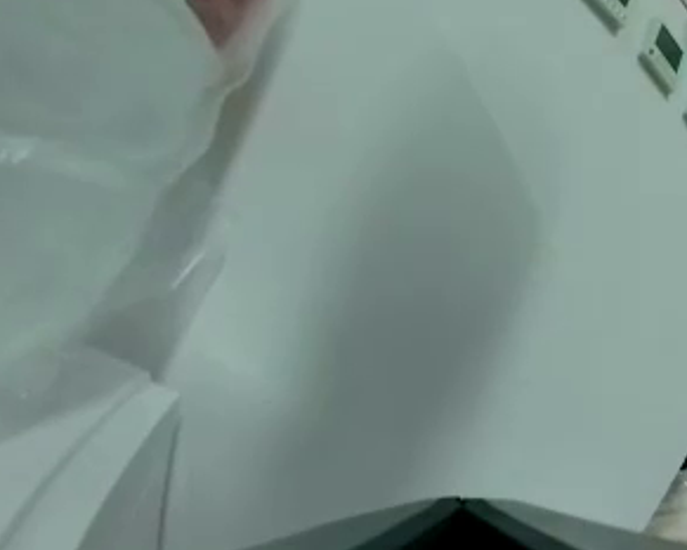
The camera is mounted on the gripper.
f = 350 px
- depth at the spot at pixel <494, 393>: 37.1 cm
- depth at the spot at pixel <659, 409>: 44.4 cm
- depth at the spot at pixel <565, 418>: 39.9 cm
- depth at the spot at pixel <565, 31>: 32.3 cm
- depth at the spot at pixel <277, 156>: 30.3 cm
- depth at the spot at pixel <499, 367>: 36.8 cm
